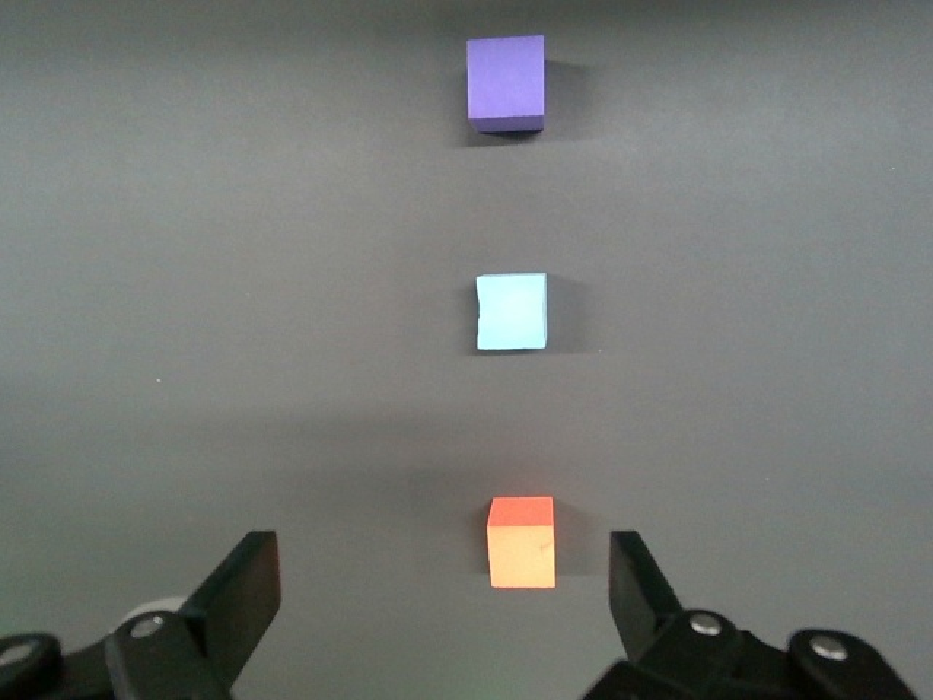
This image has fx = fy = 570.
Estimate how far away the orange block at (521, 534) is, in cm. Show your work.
Physical size ≈ 8.2 cm
Edge pixels: (521, 498), (521, 586)
Size in the image = 586 - 498 = 88 px
Distance from the camera = focal length · physical size / size in the image = 570 · 8.2 / 88 = 53.1 cm
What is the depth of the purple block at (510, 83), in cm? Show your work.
Physical size ≈ 6.1 cm
Edge pixels: (467, 84), (543, 83)
Size in the image = √((543 - 467)² + (84 - 83)²) = 76 px
Distance from the camera = focal length · physical size / size in the image = 570 · 6.1 / 76 = 45.8 cm
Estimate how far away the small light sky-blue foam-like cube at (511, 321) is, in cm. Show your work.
Physical size ≈ 6.5 cm
Edge pixels: (511, 274), (511, 349)
Size in the image = 349 - 274 = 75 px
Distance from the camera = focal length · physical size / size in the image = 570 · 6.5 / 75 = 49.4 cm
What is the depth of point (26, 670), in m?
0.096
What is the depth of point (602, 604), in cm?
58.0
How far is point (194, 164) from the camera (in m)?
0.554
